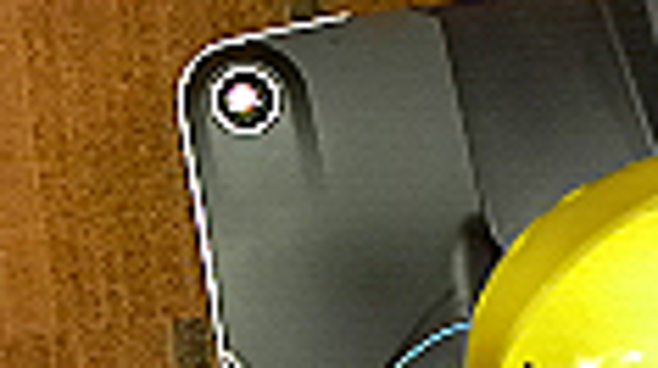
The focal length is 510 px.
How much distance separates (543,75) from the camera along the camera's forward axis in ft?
1.487

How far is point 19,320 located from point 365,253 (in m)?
0.531

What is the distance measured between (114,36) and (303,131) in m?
0.400

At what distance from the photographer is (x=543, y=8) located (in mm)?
464

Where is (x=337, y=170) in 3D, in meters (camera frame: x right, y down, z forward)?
(0.007, -0.011, 0.410)

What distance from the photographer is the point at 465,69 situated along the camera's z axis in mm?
456

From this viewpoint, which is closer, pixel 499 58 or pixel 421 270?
pixel 421 270

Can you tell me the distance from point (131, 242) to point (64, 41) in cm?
27.2

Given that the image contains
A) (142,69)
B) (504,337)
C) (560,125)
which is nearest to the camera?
(504,337)

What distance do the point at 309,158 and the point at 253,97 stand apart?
0.065 meters

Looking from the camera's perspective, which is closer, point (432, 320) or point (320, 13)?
point (432, 320)

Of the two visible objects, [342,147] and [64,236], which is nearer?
[342,147]

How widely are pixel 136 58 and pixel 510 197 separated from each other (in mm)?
507

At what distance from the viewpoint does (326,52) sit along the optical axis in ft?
1.369

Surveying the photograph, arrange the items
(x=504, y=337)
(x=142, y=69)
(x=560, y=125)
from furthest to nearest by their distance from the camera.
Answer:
1. (x=142, y=69)
2. (x=560, y=125)
3. (x=504, y=337)

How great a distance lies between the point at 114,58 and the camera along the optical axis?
0.680 metres

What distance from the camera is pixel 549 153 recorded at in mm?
443

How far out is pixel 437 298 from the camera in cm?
39.7

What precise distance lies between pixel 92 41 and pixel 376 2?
37.6 cm

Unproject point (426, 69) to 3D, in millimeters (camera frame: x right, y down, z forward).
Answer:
(82, -96, 415)

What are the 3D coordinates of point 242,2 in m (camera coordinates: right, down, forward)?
(-0.114, -0.242, 0.682)

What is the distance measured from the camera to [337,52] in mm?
418

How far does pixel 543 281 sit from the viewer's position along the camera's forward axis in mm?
120
